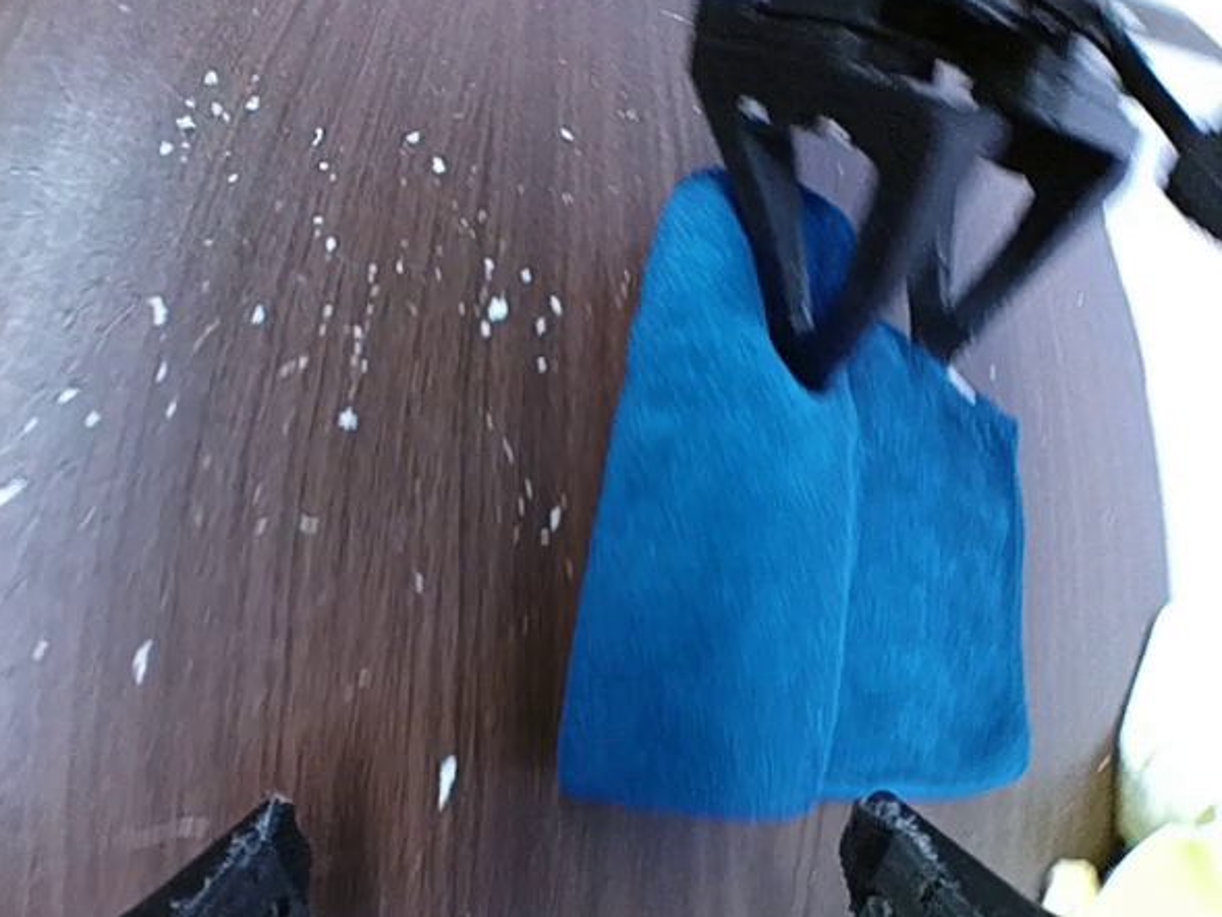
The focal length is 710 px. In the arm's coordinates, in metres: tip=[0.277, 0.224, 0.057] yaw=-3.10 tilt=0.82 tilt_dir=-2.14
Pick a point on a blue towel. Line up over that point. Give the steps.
Blue towel: at (799, 617)
Where the gripper would land: (454, 785)
Offset right in the image ≈ 0.050 m
Offset up in the image ≈ 0.032 m
Image right, in the arm's axes = (cos(yaw), sin(yaw)) = (cos(-3.10), sin(-3.10)) = (-0.999, -0.042)
Image up, in the arm's axes = (-sin(yaw), cos(yaw)) = (0.042, -0.999)
Move = offset right × image right + offset up × image up = 0.050 × (-0.999, -0.042) + 0.032 × (0.042, -0.999) = (-0.049, -0.034) m
New position = tip + move = (0.277, 0.224) + (-0.049, -0.034) = (0.228, 0.190) m
Distance to move = √((-0.049)² + (-0.034)²) = 0.060 m
Lined up already (within 0.02 m)? 0.060 ≥ 0.02, so no
